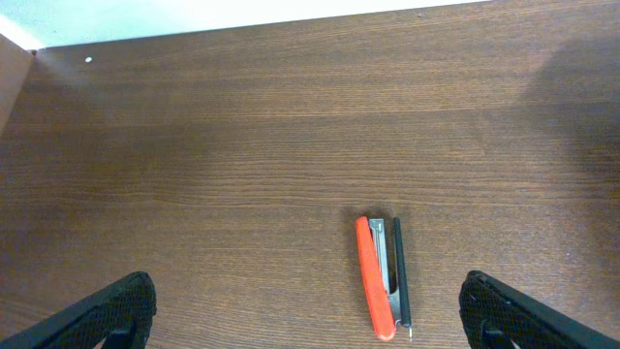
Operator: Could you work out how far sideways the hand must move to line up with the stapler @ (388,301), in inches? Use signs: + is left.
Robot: -2.6
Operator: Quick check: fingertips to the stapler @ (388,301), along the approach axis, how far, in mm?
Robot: 121
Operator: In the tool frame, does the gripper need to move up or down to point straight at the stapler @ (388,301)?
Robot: down
